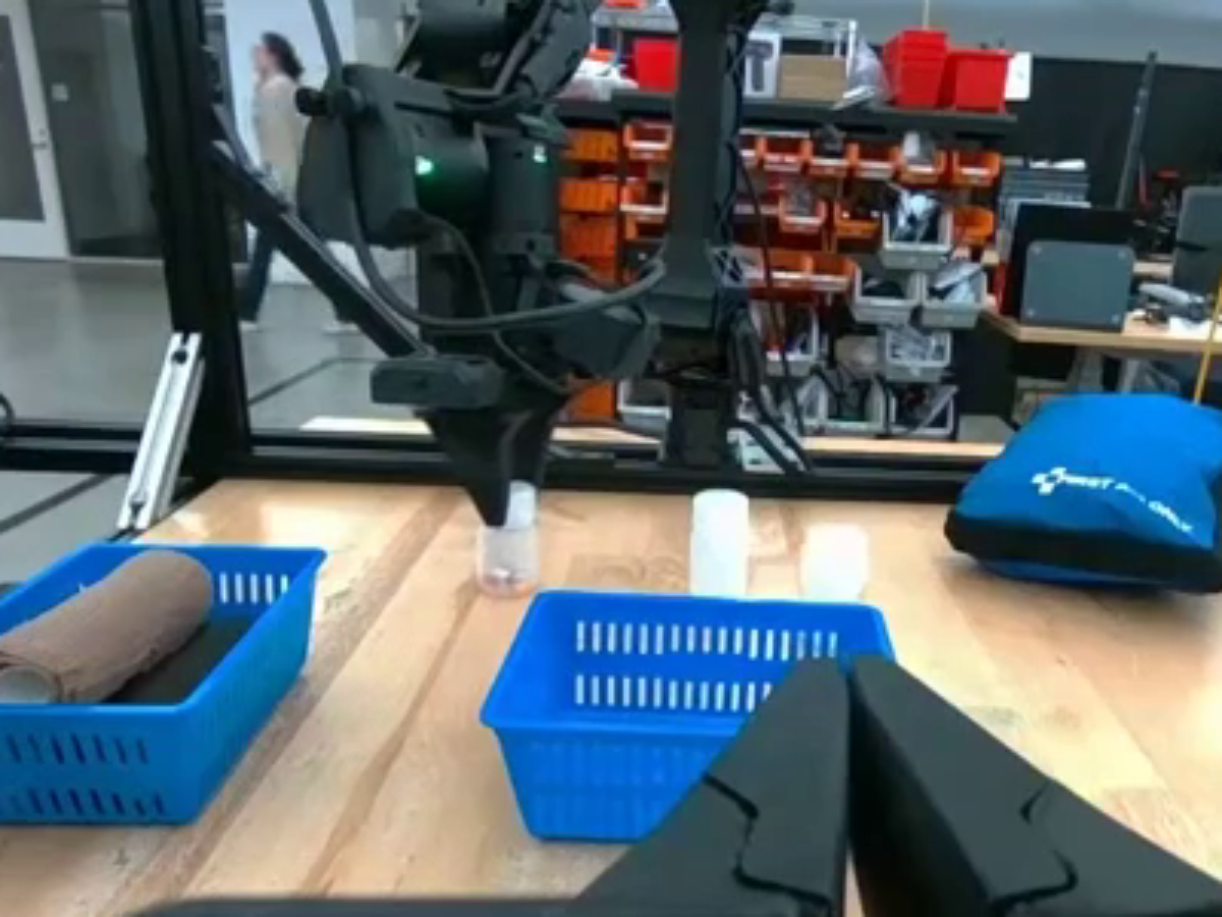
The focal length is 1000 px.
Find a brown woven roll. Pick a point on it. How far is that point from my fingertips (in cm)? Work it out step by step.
Where the fingertips would meet: pixel (833, 696), depth ≈ 10.9 cm
Brown woven roll: pixel (68, 658), depth ≈ 34.0 cm
Forward = object depth - fingertip depth = 34.0 - 10.9 = 23.1 cm
Right of the fingertips ≈ -24.0 cm
Down from the fingertips ≈ 2.7 cm
Distance = √(forward² + right² + down²) = √(23.1² + (-24.0)² + 2.7²) = 33.4 cm
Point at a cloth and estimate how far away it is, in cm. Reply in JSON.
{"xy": [1098, 505], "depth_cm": 57.9}
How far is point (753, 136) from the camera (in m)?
2.241
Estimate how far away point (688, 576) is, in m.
0.610
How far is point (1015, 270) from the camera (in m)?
2.204
